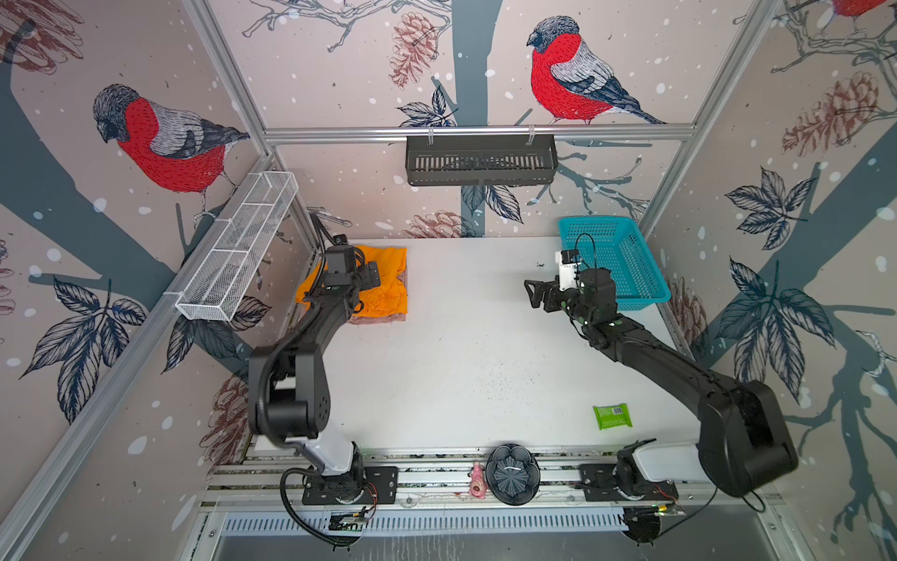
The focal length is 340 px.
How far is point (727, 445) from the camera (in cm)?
41.8
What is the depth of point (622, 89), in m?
0.883
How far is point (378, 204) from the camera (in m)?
1.138
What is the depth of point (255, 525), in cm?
70.3
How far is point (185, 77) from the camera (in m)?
0.708
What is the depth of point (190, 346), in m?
0.713
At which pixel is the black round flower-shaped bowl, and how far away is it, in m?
(513, 475), 0.748 m
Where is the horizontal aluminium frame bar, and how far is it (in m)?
(411, 132), 0.954 m
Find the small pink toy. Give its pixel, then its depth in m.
(478, 485), 0.714 m
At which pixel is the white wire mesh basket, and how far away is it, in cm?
(219, 287), 71.4 cm
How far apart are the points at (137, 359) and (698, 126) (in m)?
1.341
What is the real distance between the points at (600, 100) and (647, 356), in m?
0.696
